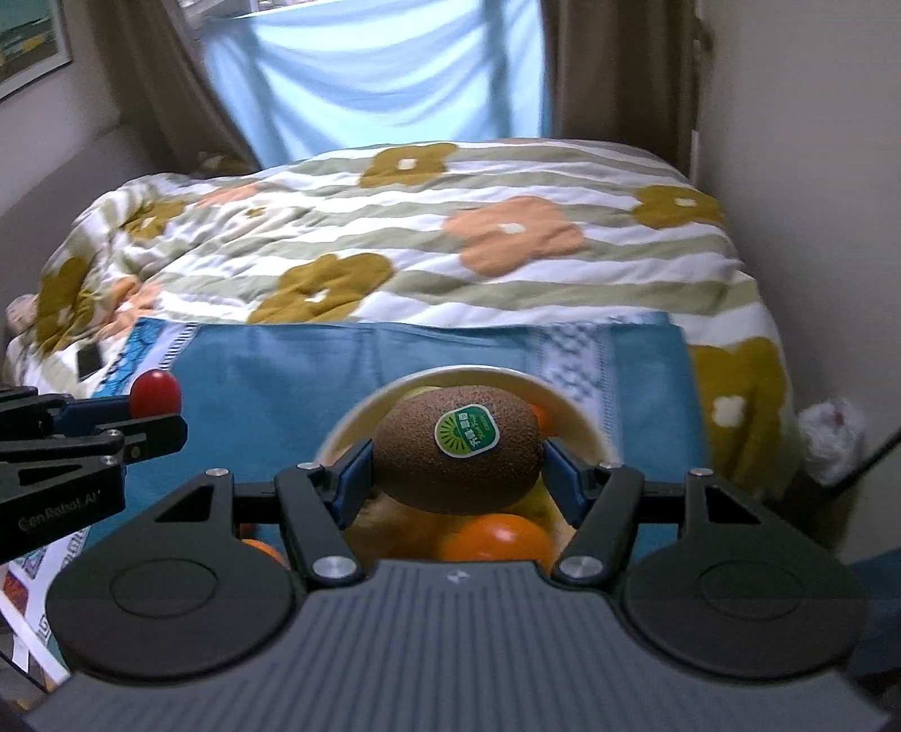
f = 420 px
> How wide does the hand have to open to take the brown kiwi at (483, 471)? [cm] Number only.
5.3
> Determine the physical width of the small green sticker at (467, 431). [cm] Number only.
1.9
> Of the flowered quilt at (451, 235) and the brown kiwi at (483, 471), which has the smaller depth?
brown kiwi
